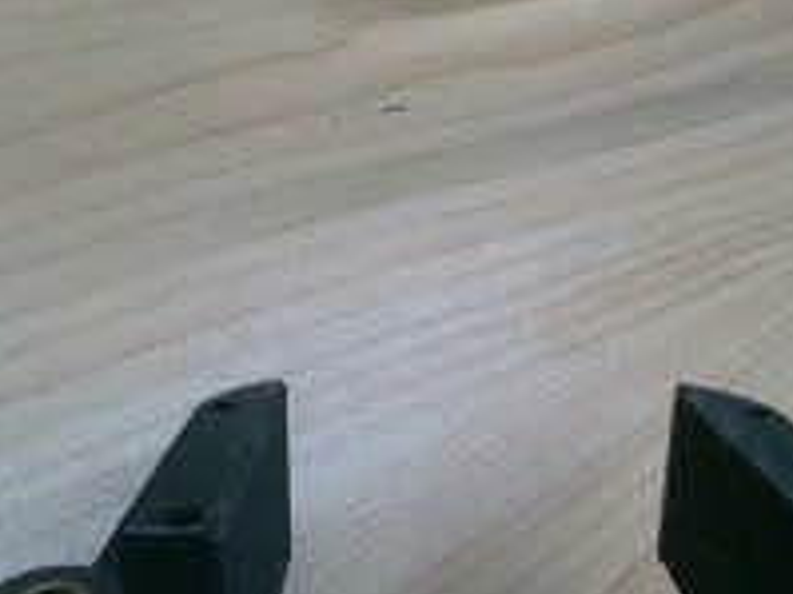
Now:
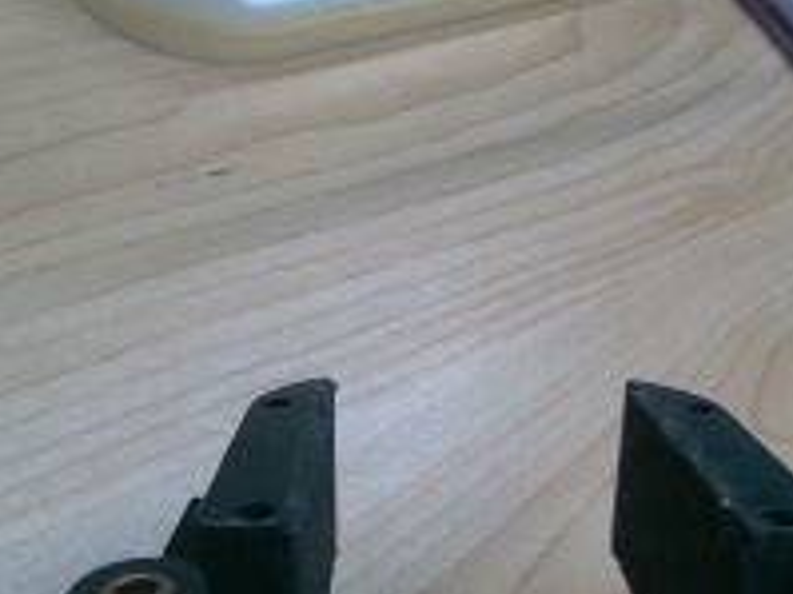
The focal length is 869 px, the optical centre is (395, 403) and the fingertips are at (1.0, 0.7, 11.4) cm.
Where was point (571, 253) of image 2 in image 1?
[752, 214]
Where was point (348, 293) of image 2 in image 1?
[533, 243]
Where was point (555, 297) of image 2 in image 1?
[741, 259]
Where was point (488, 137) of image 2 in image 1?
[660, 86]
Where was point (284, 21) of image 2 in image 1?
out of view
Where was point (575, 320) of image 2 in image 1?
[762, 285]
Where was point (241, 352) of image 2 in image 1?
[432, 299]
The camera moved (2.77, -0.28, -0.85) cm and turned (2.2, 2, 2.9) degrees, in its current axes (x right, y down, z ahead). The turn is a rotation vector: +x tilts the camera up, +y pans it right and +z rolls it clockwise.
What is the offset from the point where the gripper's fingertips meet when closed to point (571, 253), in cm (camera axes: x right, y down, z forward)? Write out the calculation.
Same point in image 1: (752, 214)
Lens distortion: small
With the camera's turn undone = (752, 214) rotated by (-2.2, -2, -2.9) degrees = (705, 234)
Disparity in x = 705 - 571 = 134 px
Pixels from centre = 705 - 395 = 310 px
Depth = (focal length * move right - pixels from centre * move ahead) / disparity = (869 * 2.77 - 310 * (-0.85)) / 134 = (2407.13 - (-263.5)) / 134 = 2670.63 / 134 = 19.9 cm
Right of the camera = (x - centre x) * depth / focal length = (571 - 395) * 19.9 / 869 = 4.0 cm
Down from the camera = (y - centre y) * depth / focal length = (253 - 403) * 19.9 / 869 = -3.4 cm
Offset = (right, down, depth) - fingertips = (4.0, -3.4, 19.9) - (1.0, 0.7, 11.4) = (3.0, -4.1, 8.5) cm
Between the fingers? no
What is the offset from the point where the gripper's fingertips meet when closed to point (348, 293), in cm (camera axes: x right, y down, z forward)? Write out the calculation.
Same point in image 1: (533, 243)
Lens distortion: small
With the camera's turn undone = (533, 243) rotated by (-2.2, -2, -2.9) degrees = (494, 272)
Disparity in x = 494 - 348 = 146 px
Pixels from centre = 494 - 395 = 99 px
Depth = (focal length * move right - pixels from centre * move ahead) / disparity = (869 * 2.77 - 99 * (-0.85)) / 146 = (2407.13 - (-84.15)) / 146 = 2491.28 / 146 = 17.1 cm
Right of the camera = (x - centre x) * depth / focal length = (348 - 395) * 17.1 / 869 = -0.9 cm
Down from the camera = (y - centre y) * depth / focal length = (293 - 403) * 17.1 / 869 = -2.2 cm
Offset = (right, down, depth) - fingertips = (-0.9, -2.2, 17.1) - (1.0, 0.7, 11.4) = (-1.9, -2.9, 5.7) cm
Between the fingers? no
